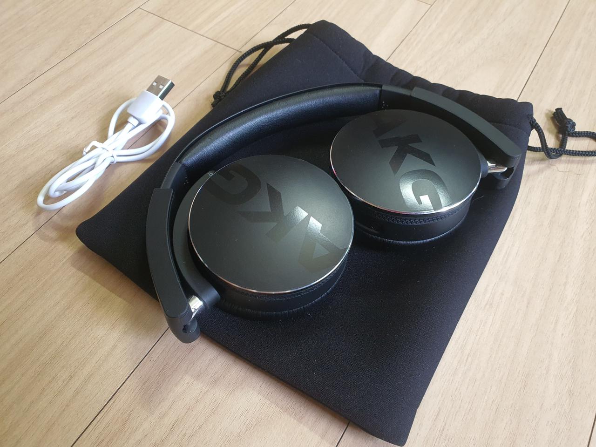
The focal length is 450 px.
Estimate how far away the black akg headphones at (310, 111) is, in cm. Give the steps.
Edge pixels: (166, 318), (507, 136)
Real size ~ 21.4 cm
Apparent size = sqrt((507 - 166)**2 + (318 - 136)**2) = 387 px
Distance from the camera = focal length * real size / apparent size = 450 * 21.4 / 387 = 24.9 cm
